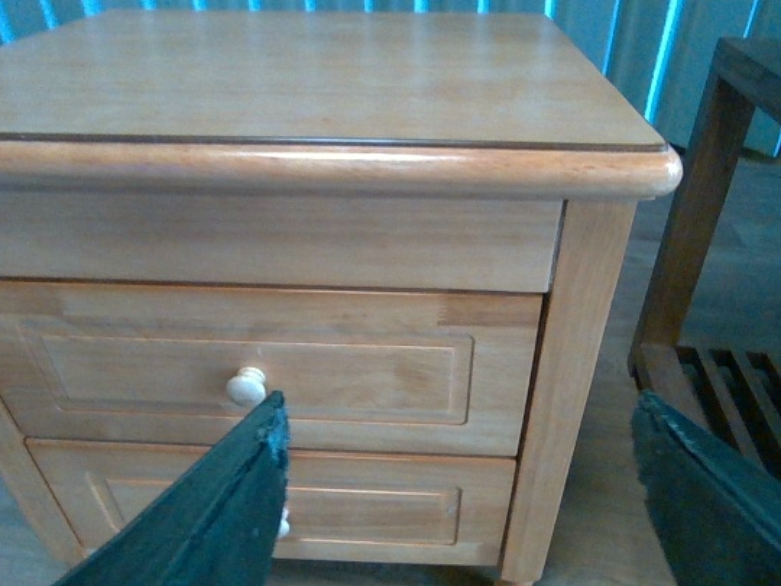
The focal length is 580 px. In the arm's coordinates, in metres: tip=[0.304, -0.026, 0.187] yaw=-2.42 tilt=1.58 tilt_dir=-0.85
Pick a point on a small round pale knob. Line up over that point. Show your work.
Small round pale knob: at (246, 388)
Going straight down, the gripper lands at: (444, 511)
Gap right in the image ≈ -0.111 m
Gap up in the image ≈ 0.211 m
Image right, in the arm's axes = (cos(yaw), sin(yaw)) = (cos(-2.42), sin(-2.42)) = (-0.751, -0.661)
Image up, in the arm's axes = (-sin(yaw), cos(yaw)) = (0.661, -0.751)
Move = gap right × image right + gap up × image up = -0.111 × (-0.751, -0.661) + 0.211 × (0.661, -0.751) = (0.223, -0.085) m
New position = tip + move = (0.304, -0.026) + (0.223, -0.085) = (0.527, -0.111) m
Distance to move = √(0.223² + (-0.085)²) = 0.239 m
Lined up before the move (within 0.02 m)? 0.239 ≥ 0.02, so no
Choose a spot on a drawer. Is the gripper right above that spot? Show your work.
Drawer: at (91, 362)
Going straight down, the gripper lands at: (444, 511)
Gap right in the image ≈ -0.222 m
Gap up in the image ≈ 0.234 m
Image right, in the arm's axes = (cos(yaw), sin(yaw)) = (cos(-2.42), sin(-2.42)) = (-0.751, -0.661)
Image up, in the arm's axes = (-sin(yaw), cos(yaw)) = (0.661, -0.751)
Move = gap right × image right + gap up × image up = -0.222 × (-0.751, -0.661) + 0.234 × (0.661, -0.751) = (0.321, -0.029) m
New position = tip + move = (0.304, -0.026) + (0.321, -0.029) = (0.625, -0.055) m
Distance to move = √(0.321² + (-0.029)²) = 0.322 m
Lined up (within 0.02 m)? 0.322 ≥ 0.02, so no
